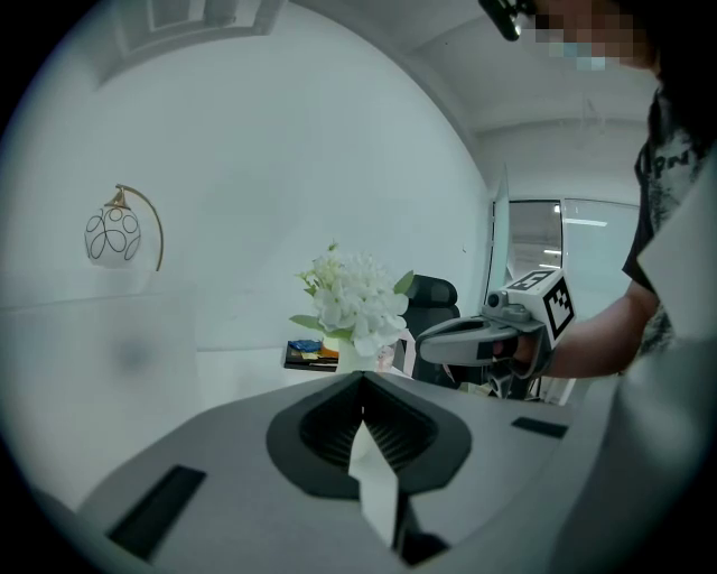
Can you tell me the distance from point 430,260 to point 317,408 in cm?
102.6

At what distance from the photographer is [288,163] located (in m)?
0.435

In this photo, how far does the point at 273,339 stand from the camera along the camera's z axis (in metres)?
0.507

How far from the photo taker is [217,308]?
15.61 inches

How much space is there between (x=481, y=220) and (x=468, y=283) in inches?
28.02

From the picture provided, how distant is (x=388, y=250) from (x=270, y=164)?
0.557 metres

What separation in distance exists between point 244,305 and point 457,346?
0.524 m

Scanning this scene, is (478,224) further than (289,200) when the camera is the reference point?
Yes

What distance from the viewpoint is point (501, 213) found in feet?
4.859

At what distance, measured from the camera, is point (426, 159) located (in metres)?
0.822

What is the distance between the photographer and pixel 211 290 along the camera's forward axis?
380mm

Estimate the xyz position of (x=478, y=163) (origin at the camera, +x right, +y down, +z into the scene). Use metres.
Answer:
(1.294, -1.353, 1.349)

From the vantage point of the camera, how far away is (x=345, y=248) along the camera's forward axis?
61.2cm

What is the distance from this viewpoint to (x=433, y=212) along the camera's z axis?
91.7 cm

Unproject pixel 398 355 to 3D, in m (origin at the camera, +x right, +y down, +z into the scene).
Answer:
(0.114, 0.199, 0.468)

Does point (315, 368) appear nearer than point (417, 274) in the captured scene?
Yes
